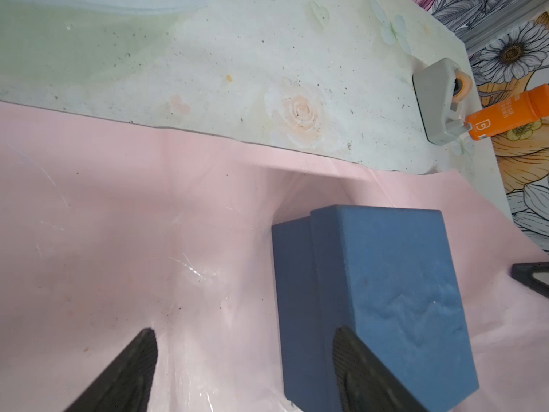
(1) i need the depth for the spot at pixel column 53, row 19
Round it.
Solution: 15 cm
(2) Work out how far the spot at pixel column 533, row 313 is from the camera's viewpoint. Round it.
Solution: 29 cm
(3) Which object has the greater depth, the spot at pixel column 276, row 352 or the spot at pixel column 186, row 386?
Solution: the spot at pixel column 276, row 352
